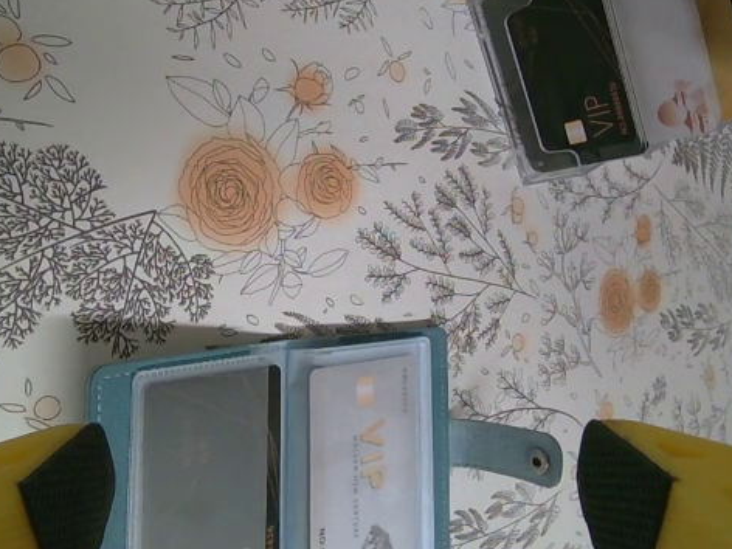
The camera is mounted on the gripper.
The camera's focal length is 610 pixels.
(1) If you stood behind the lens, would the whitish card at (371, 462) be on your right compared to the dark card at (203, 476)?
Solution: yes
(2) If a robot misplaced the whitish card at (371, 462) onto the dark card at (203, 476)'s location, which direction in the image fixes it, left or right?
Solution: right
